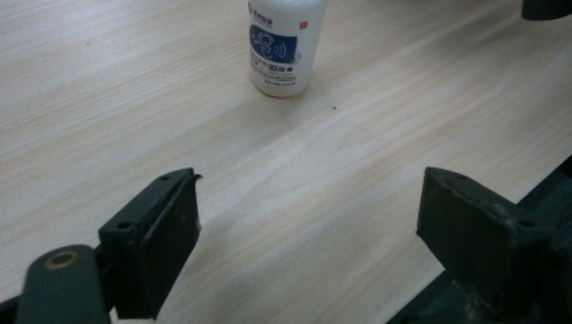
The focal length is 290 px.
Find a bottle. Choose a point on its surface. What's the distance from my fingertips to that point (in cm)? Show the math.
Where the fingertips would meet: at (311, 181), depth: about 11.4 cm
Bottle: at (286, 20), depth: about 10.8 cm
Forward = object depth - fingertip depth = 10.8 - 11.4 = -0.6 cm
Right of the fingertips: about -0.9 cm
Down from the fingertips: about -6.0 cm
Total distance = sqrt(forward^2 + right^2 + down^2) = sqrt((-0.6)^2 + (-0.9)^2 + (-6.0)^2) = 6.1 cm
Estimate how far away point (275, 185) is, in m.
0.13
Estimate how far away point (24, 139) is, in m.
0.12
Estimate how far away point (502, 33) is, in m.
0.18
